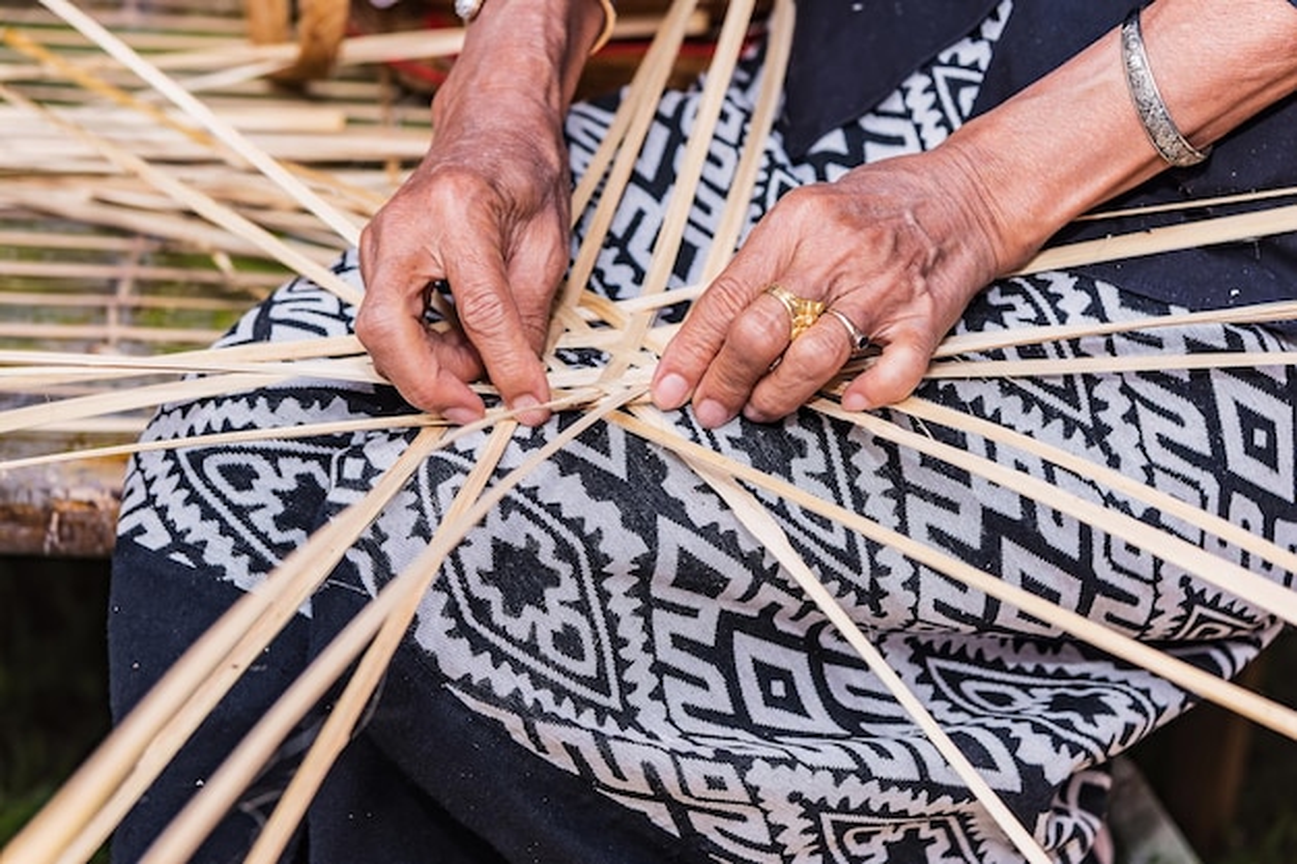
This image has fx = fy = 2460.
Prompt: What is the length of the silver bangle located at x=1153, y=100 at its widest or tallest, whichever is longer?
(1) 1.5 inches
(2) 2.4 inches
Response: (2) 2.4 inches

Prompt: Guess how far the silver bangle located at x=1153, y=100 is from the lens.
(1) 56.3 inches
(2) 85.0 inches
(3) 128.2 inches
(4) 37.3 inches
Response: (4) 37.3 inches

